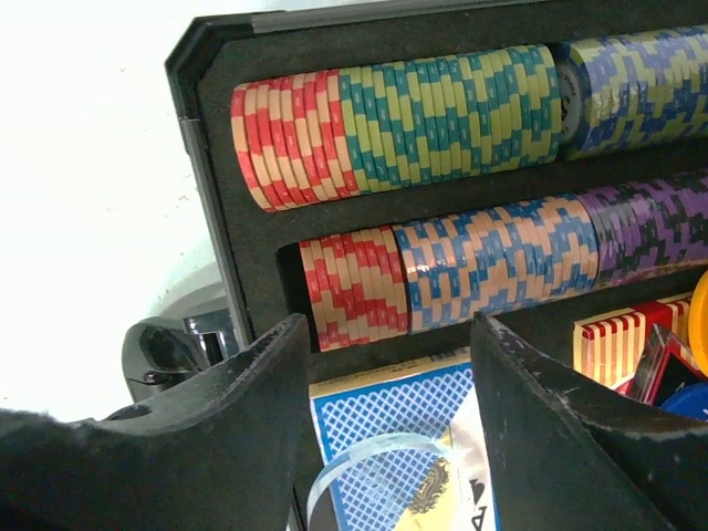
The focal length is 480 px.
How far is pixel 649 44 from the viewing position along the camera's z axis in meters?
0.15

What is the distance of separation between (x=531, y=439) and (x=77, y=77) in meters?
0.20

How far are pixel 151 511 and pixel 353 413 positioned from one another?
119mm

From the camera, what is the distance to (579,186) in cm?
16.7

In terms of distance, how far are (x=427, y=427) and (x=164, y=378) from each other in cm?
10.6

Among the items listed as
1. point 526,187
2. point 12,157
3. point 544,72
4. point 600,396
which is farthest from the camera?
point 12,157

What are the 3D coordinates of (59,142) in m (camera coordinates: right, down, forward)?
(-0.111, -0.047, 0.189)

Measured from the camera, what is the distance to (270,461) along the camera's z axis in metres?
0.09

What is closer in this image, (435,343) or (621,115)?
(621,115)

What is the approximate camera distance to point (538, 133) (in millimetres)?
145

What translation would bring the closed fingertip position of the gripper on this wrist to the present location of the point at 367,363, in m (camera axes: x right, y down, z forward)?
(-0.006, 0.018, 0.026)

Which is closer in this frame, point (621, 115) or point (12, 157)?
point (621, 115)

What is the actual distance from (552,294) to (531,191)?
37mm

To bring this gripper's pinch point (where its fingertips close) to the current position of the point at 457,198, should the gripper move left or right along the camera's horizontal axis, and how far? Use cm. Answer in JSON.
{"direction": "right", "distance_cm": 2.5}

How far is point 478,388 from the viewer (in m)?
0.12

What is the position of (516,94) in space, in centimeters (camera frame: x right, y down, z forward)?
(4.9, -5.1, 14.0)

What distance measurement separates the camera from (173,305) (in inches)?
8.40

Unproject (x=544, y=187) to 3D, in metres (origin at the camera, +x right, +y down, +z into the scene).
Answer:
(0.068, -0.028, 0.165)

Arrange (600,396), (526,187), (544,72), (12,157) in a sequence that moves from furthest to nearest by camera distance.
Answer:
1. (12,157)
2. (526,187)
3. (544,72)
4. (600,396)

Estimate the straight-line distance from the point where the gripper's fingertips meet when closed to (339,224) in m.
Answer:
0.04

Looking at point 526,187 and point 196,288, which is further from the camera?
point 196,288

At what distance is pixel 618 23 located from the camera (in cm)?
15.3

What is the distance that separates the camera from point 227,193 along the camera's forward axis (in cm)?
15.2

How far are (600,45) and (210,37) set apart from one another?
0.395 feet

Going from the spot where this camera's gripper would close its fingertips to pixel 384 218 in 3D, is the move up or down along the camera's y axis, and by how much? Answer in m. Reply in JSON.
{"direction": "up", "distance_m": 0.034}

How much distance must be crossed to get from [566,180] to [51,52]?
0.630 ft

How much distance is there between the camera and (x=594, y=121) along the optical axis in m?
0.14
